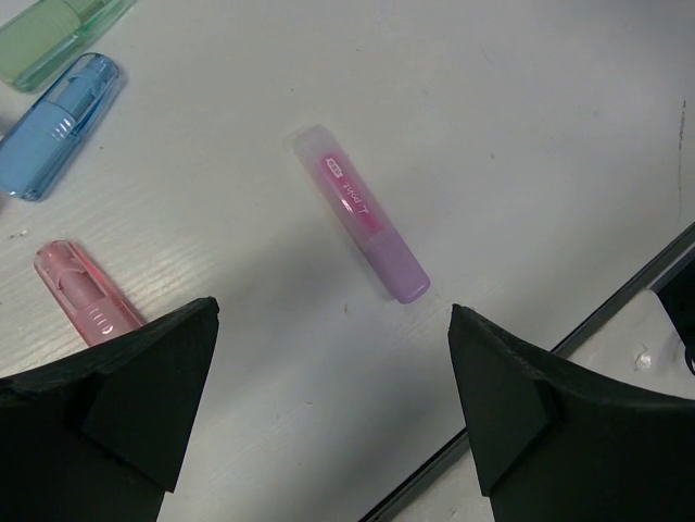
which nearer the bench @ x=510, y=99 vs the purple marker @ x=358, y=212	The purple marker
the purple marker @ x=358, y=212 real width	2.4 cm
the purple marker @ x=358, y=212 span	12.0 cm
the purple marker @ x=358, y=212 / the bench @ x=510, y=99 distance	14.6 cm
